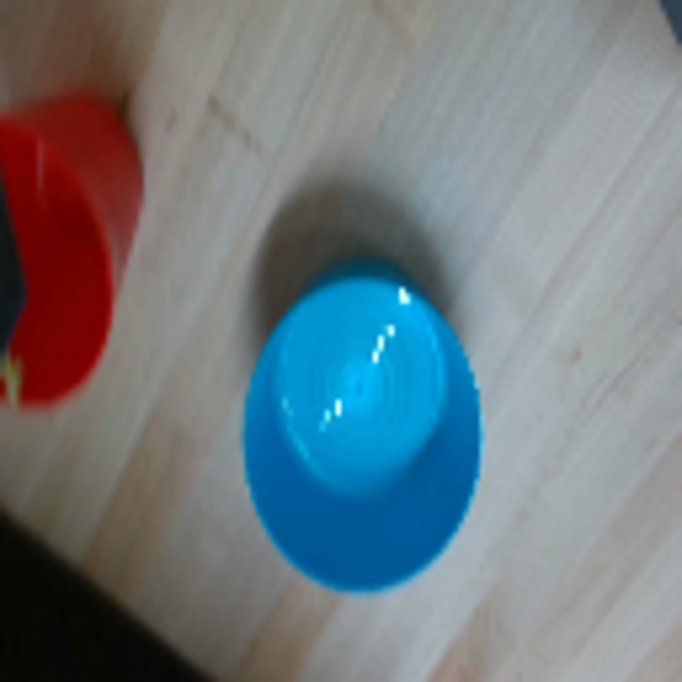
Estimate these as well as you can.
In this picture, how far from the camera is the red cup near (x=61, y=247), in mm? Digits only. 353
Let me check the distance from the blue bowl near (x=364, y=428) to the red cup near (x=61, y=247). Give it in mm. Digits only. 180
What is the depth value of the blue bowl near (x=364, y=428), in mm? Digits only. 372
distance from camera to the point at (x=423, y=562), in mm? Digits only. 337
